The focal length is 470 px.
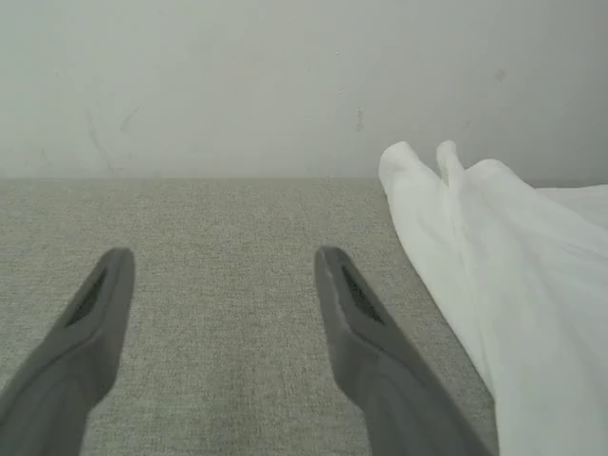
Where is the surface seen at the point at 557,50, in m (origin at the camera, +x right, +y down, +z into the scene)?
(0.231, -0.163, 0.442)

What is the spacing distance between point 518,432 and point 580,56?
406 millimetres

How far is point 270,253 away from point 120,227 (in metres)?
0.091

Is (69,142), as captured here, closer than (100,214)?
No

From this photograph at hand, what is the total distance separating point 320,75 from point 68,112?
0.244 metres

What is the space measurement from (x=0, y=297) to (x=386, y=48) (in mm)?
363

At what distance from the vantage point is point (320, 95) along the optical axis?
439mm

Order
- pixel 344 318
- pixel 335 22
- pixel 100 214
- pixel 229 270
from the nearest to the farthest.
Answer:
pixel 344 318
pixel 229 270
pixel 100 214
pixel 335 22

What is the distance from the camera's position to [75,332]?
0.250ft

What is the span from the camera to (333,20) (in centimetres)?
39.8

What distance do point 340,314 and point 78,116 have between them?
0.421 metres

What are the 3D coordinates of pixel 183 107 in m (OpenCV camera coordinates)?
(-0.115, -0.115, 0.429)

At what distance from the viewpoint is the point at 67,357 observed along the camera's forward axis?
71 millimetres

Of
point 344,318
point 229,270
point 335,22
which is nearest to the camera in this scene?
point 344,318

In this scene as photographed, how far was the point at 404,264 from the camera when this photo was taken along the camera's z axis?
24.3cm

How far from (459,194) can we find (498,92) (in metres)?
0.249

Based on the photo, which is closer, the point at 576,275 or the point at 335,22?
the point at 576,275

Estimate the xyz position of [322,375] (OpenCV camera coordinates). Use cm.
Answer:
(0.6, 5.5, 17.9)

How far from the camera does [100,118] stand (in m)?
0.427

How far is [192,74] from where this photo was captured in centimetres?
41.1

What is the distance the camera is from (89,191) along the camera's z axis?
11.73 inches

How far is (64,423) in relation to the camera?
0.218ft
